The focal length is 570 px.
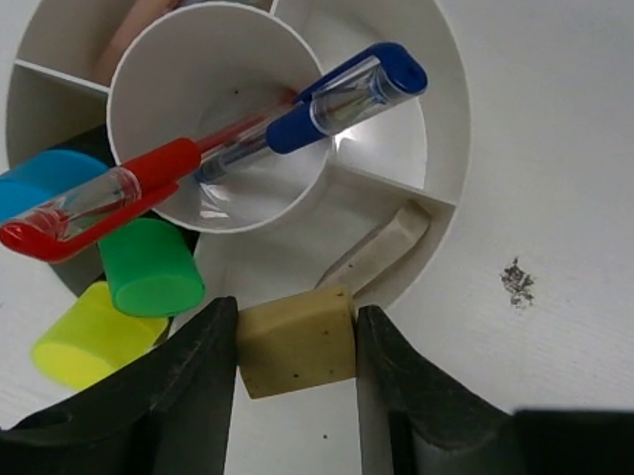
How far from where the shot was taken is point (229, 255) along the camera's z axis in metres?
0.267

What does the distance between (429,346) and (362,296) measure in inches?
2.94

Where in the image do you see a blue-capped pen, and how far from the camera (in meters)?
(344, 93), 0.128 meters

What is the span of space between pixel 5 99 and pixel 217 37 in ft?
0.231

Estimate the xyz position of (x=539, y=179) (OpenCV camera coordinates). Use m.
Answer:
(0.104, -0.027, 0.266)

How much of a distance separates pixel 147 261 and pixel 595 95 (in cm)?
21.8

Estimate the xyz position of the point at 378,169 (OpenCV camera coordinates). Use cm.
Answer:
(2.9, -3.2, 26.8)

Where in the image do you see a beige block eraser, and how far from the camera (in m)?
[296,346], 0.138 m

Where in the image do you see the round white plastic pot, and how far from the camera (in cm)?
[416, 37], 18.7 cm

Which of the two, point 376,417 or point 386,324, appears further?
point 386,324

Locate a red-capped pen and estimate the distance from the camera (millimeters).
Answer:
(89, 200), 127 millimeters

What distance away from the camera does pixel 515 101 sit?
0.869 feet

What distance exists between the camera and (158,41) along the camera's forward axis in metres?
0.155

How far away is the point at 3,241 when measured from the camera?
114 mm

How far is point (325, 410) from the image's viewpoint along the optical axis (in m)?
0.273

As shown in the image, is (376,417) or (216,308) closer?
(376,417)

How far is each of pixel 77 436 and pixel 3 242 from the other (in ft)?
0.213

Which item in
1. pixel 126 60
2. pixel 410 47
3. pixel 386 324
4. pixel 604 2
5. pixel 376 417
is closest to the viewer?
pixel 376 417

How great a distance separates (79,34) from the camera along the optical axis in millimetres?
184

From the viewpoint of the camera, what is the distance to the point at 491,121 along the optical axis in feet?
0.871

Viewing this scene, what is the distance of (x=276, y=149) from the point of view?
0.163 meters
